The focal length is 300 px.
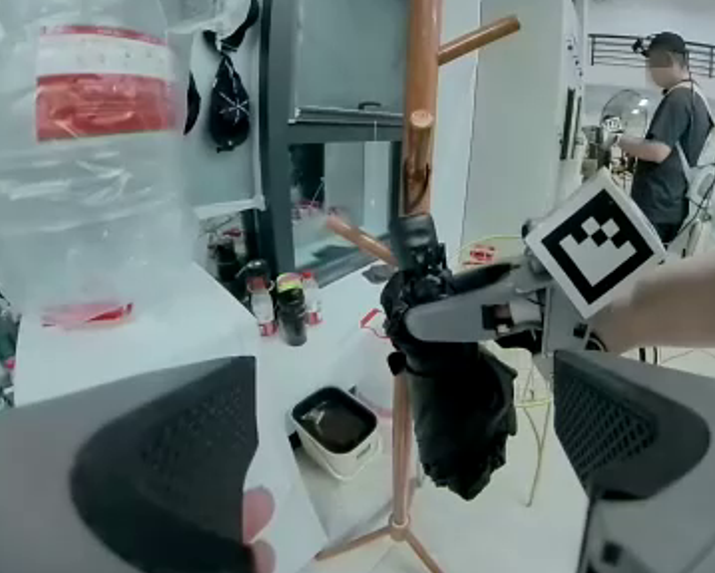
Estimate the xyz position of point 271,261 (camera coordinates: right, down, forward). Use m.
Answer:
(-0.304, -0.082, 1.078)

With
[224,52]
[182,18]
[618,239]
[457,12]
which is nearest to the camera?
[618,239]

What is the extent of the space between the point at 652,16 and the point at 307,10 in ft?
25.906

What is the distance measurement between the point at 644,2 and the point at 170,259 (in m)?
8.645

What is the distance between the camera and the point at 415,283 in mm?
245

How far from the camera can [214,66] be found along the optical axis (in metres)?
0.723

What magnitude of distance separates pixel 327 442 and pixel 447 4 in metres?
1.940

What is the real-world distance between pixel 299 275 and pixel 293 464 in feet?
2.020

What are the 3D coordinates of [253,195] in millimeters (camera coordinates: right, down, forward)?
(-364, -298, 1001)

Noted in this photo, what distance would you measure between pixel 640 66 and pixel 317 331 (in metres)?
7.970

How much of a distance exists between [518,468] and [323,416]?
2.461 ft

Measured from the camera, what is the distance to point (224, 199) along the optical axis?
0.951 meters

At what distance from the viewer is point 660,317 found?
14.2cm

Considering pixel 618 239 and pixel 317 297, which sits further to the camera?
pixel 317 297

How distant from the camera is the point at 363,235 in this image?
0.316 m

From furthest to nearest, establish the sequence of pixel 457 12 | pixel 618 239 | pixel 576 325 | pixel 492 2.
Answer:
1. pixel 457 12
2. pixel 492 2
3. pixel 576 325
4. pixel 618 239

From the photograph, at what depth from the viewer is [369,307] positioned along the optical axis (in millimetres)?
1242

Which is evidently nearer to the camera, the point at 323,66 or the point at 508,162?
the point at 323,66

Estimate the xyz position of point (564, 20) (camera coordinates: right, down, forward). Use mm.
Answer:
(838, -1080, 733)

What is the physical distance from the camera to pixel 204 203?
0.913m

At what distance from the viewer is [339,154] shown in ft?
4.248

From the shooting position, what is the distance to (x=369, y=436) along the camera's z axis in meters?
0.916
